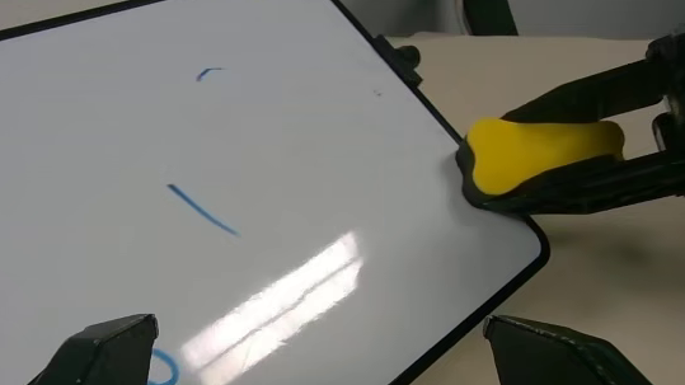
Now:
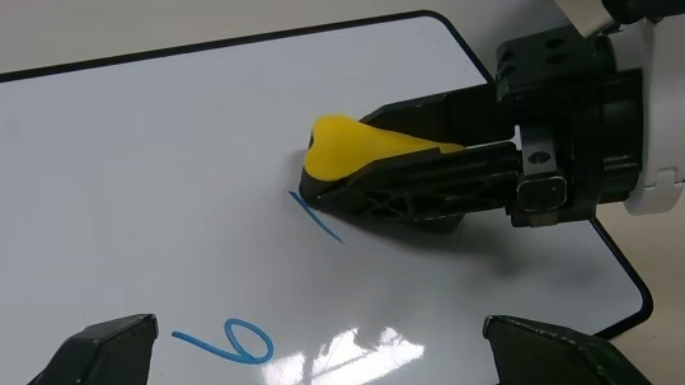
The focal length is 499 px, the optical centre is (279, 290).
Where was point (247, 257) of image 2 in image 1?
[133, 271]
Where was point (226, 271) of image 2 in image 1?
[112, 291]
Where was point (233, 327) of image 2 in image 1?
hidden
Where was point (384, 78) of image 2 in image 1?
[254, 46]
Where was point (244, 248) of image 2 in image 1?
[129, 261]
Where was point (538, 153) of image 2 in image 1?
moved
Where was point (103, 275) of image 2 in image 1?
out of view
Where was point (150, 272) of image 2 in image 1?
[23, 309]
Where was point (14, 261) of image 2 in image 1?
out of view
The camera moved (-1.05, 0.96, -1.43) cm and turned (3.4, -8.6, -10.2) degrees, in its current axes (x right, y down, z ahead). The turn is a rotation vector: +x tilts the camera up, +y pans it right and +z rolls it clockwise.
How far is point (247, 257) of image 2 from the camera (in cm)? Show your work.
Match in image 1: (133, 271)
Lens distortion: small
Without the rotation = (133, 271) rotated by (-3.4, 8.6, 10.2) degrees = (214, 282)
Parallax in x = 214 - 247 = -33 px
Pixels from centre = 214 - 279 = -65 px
Depth = (focal length · move right - pixels from centre · move ahead) / parallax = (499 · (-1.05) - (-65) · (-1.43)) / (-33) = (-523.95 - 92.95) / (-33) = -616.9 / (-33) = 18.7 cm
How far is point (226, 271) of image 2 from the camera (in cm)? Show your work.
Match in image 1: (112, 291)
Lens distortion: small
Without the rotation = (112, 291) rotated by (-3.4, 8.6, 10.2) degrees = (191, 298)
Parallax in x = 191 - 226 = -35 px
Pixels from centre = 191 - 279 = -88 px
Depth = (focal length · move right - pixels from centre · move ahead) / parallax = (499 · (-1.05) - (-88) · (-1.43)) / (-35) = (-523.95 - 125.84) / (-35) = -649.79 / (-35) = 18.6 cm
